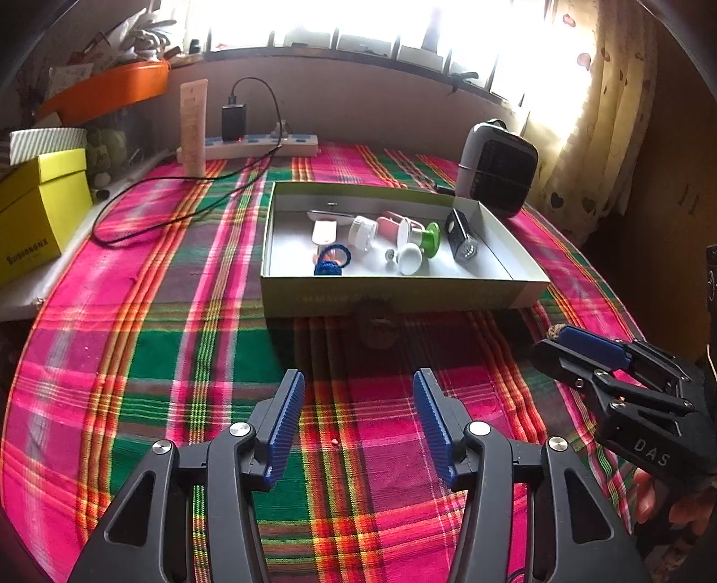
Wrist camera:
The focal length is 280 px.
Of point (317,424) and point (572,403), the shallower in depth is point (317,424).
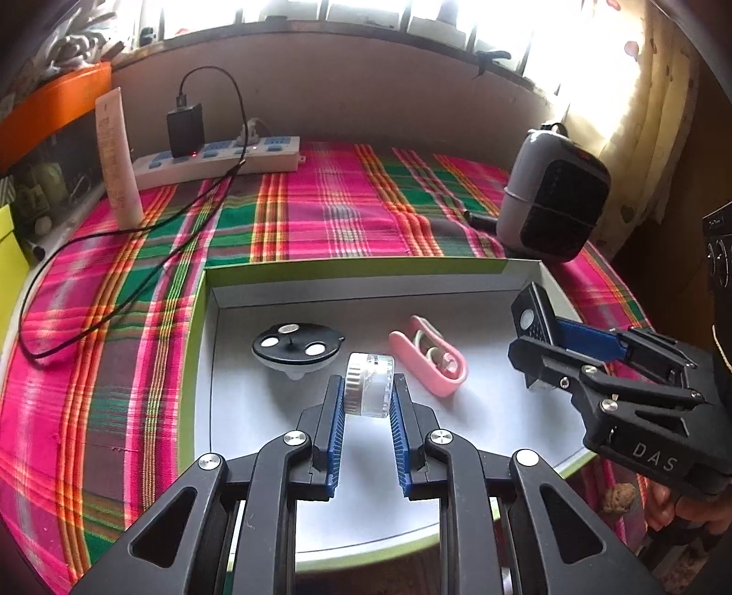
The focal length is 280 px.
Of point (254,299) and point (234,221), the shallower in depth is point (254,299).
